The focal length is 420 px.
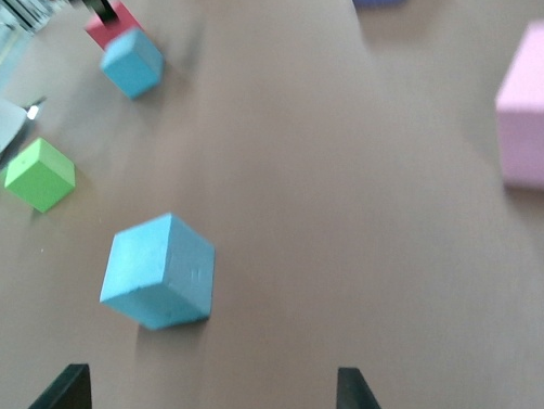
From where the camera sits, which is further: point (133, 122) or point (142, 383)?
point (133, 122)

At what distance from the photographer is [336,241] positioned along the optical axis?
30.1 centimetres

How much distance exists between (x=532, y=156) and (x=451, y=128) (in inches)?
3.07

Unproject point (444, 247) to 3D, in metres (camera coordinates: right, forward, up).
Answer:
(0.105, 0.261, -0.027)

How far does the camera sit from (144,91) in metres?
0.61

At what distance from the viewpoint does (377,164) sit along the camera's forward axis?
324 mm

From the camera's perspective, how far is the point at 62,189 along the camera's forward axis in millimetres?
542

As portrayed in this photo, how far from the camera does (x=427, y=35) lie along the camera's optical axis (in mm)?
382

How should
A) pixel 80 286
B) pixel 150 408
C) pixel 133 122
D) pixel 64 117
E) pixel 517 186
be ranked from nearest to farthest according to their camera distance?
pixel 517 186 < pixel 150 408 < pixel 80 286 < pixel 133 122 < pixel 64 117

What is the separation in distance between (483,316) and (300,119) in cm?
23.6

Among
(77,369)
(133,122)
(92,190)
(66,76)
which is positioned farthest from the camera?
(66,76)

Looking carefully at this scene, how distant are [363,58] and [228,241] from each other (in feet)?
0.71

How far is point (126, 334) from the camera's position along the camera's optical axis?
0.35 metres

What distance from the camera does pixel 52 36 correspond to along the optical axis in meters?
1.10

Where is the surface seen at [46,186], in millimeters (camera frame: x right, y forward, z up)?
(-295, 529, 24)

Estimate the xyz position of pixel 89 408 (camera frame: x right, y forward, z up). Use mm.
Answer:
(-66, 145, -74)

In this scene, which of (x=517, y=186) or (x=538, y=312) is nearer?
(x=538, y=312)

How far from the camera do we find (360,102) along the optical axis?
37.3 cm

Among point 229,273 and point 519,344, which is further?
point 229,273

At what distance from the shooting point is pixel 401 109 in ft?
1.13

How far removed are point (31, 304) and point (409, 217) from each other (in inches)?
15.88

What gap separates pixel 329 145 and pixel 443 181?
10.4cm

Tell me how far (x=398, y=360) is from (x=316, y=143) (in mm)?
196
